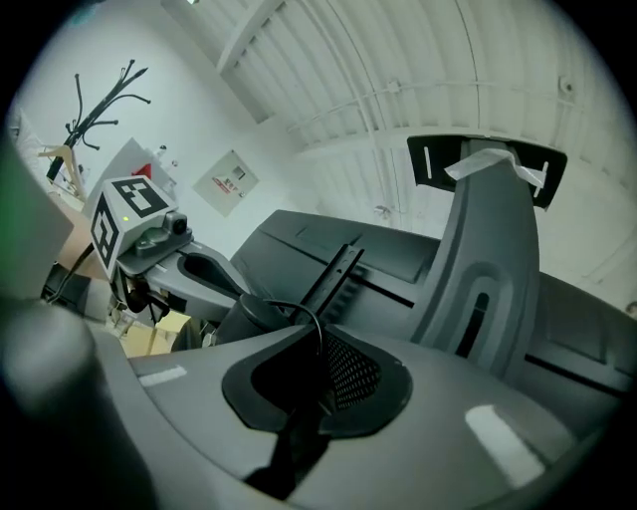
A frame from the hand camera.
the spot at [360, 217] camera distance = 2.4 m.
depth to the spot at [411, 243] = 0.2 m.
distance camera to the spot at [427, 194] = 1.3 m.
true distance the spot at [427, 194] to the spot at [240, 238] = 2.1 m.
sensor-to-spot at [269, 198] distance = 1.7 m.
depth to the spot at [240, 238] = 1.6 m.
